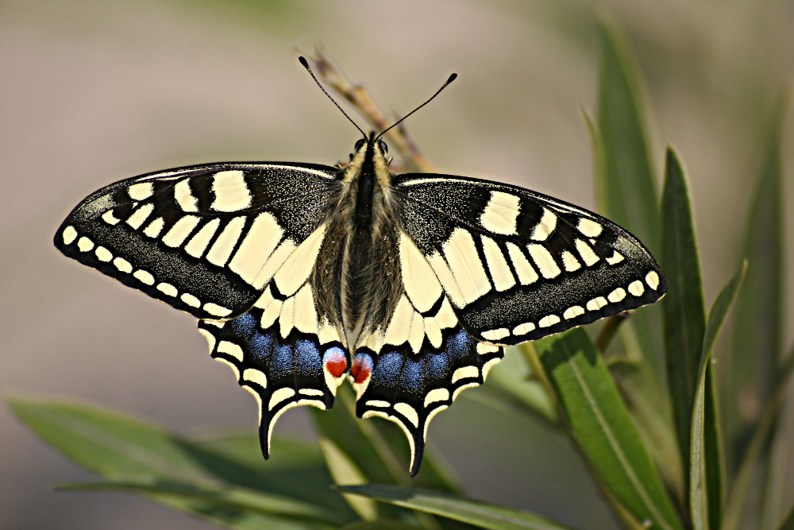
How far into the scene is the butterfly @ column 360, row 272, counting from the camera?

0.11 meters.

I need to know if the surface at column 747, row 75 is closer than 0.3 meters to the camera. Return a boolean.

True

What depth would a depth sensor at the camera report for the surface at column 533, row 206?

0.10 meters.

